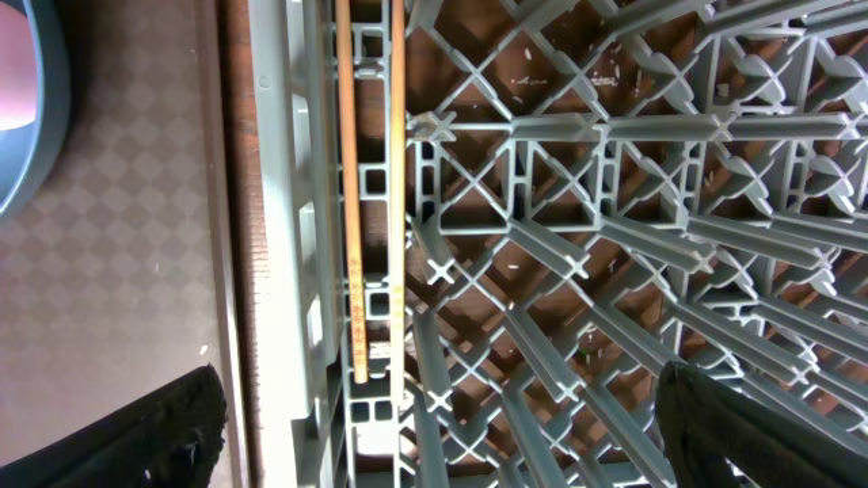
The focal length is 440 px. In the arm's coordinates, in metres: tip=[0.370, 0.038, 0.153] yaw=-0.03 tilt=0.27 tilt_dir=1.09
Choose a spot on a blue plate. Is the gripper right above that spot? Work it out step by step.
Blue plate: pixel (31, 143)
Where the gripper would land: (399, 260)
Offset right in the picture ≈ -0.148 m
Offset up in the picture ≈ 0.058 m
Picture right, in the arm's axes = (cos(yaw), sin(yaw)) = (cos(-0.03), sin(-0.03)) = (1.000, -0.030)
Picture up, in the arm's axes = (-sin(yaw), cos(yaw)) = (0.030, 1.000)
Move = offset right × picture right + offset up × picture up = -0.148 × (1.000, -0.030) + 0.058 × (0.030, 1.000) = (-0.146, 0.062) m
Target = tip + move = (0.370, 0.038) + (-0.146, 0.062) = (0.224, 0.100) m
Length of the move = √((-0.146)² + 0.062²) = 0.159 m
Lined up (within 0.02 m)? 0.159 ≥ 0.02, so no
